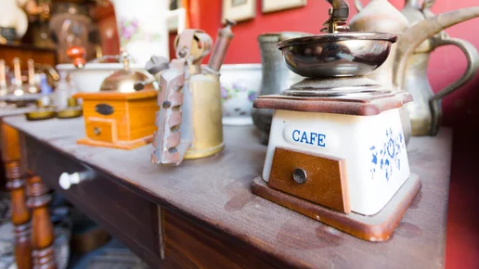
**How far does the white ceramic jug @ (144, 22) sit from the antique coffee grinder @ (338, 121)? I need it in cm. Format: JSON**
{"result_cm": 48.8}

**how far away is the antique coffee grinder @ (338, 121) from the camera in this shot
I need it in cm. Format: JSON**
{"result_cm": 23.2}

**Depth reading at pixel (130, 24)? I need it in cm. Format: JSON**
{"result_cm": 59.6}

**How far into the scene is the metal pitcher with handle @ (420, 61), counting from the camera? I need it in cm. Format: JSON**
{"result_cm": 41.5}

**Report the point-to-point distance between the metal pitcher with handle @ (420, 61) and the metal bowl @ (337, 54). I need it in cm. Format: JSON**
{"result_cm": 23.7}

